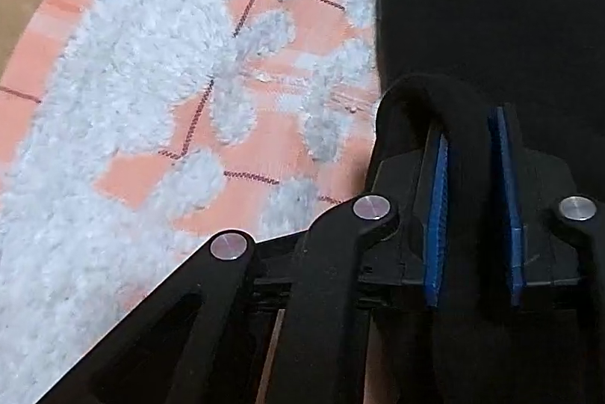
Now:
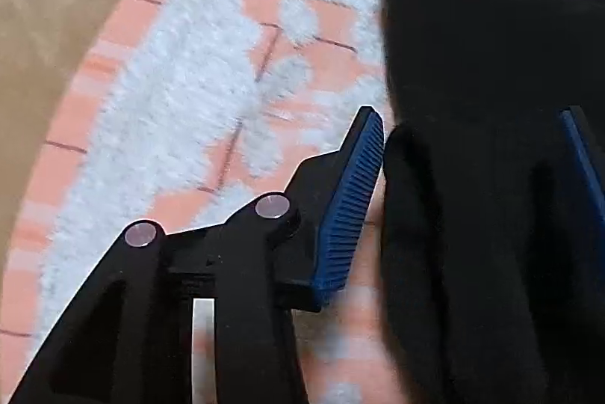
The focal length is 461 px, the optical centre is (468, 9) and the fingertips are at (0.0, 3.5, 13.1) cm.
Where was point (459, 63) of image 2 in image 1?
[460, 36]
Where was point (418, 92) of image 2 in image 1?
[408, 62]
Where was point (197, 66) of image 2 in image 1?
[170, 12]
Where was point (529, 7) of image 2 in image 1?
out of view
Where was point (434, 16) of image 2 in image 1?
out of view
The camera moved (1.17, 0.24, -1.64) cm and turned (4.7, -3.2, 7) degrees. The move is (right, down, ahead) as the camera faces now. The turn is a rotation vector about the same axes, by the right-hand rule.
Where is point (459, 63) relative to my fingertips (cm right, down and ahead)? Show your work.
In image 1: (460, 36)
Lens distortion: small
With the camera's turn undone = (460, 36) rotated by (-4.7, 3.2, -7) degrees = (491, 73)
Disparity in x = 491 - 459 = 32 px
Pixels from centre = 491 - 468 = 23 px
Depth = (focal length * move right - pixels from centre * move ahead) / disparity = (461 * 1.17 - 23 * (-1.64)) / 32 = (539.37 - (-37.72)) / 32 = 577.09 / 32 = 18.0 cm
Right of the camera = (x - centre x) * depth / focal length = (459 - 468) * 18.0 / 461 = -0.4 cm
Down from the camera = (y - centre y) * depth / focal length = (63 - 9) * 18.0 / 461 = 2.1 cm
Offset = (right, down, depth) - fingertips = (-0.4, 2.1, 18.0) - (0.0, 3.5, 13.1) = (-0.4, -1.4, 4.9) cm
Between the fingers? no
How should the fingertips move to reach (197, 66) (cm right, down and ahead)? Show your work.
In image 1: (170, 12)
Lens distortion: too large to triangulate
Depth by eye ≈ 16.1 cm
Right of the camera ≈ -10.9 cm
Down from the camera ≈ 2.3 cm
Offset = (right, down, depth) - fingertips = (-10.9, 2.3, 16.1) - (0.0, 3.5, 13.1) = (-10.9, -1.2, 3.0) cm
Between the fingers? no
